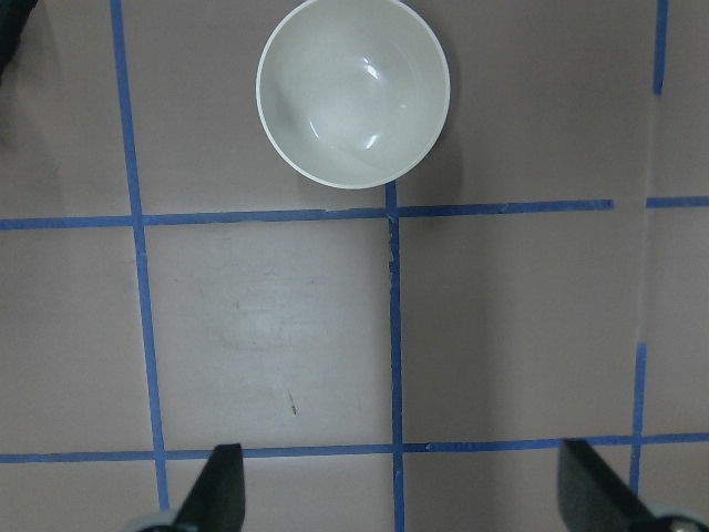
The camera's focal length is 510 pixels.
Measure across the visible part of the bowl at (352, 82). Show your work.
Actual size ≈ 15.1 cm
Edge pixels: (256, 94), (449, 94)
Apparent size = 449 - 256 = 193 px
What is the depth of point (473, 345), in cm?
49.9
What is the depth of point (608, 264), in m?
0.486
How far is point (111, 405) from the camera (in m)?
0.508
